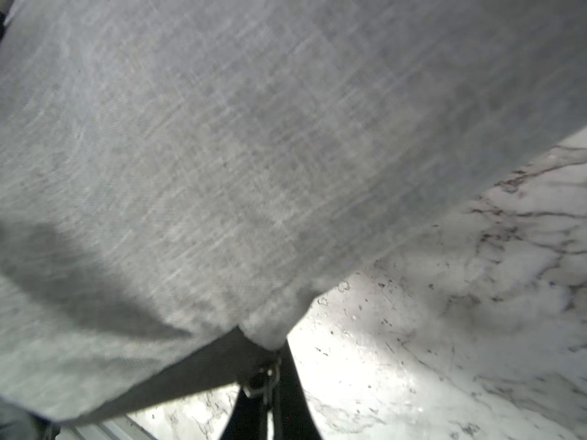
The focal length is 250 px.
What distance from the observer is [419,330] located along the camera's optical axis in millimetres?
132

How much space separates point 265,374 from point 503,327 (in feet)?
0.37

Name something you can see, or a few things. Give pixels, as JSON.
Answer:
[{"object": "bag", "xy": [233, 152]}]

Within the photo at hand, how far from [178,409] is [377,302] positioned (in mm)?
191

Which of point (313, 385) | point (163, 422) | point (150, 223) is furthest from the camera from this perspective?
point (163, 422)

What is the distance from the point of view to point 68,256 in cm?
7.0

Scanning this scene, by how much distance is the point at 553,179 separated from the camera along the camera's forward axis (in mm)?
115

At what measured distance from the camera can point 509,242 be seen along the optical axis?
0.12 metres

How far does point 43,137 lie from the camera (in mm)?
80

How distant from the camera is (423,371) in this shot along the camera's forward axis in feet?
0.43

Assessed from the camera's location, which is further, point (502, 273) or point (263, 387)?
point (502, 273)

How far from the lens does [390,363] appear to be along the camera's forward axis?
137mm

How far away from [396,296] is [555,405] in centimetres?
6.8

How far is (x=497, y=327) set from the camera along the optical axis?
120 mm

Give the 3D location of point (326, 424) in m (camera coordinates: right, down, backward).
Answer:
(0.019, 0.113, -0.149)

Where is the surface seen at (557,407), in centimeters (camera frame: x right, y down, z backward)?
(10.8, 7.2, -11.1)

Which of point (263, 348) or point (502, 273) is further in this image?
point (502, 273)
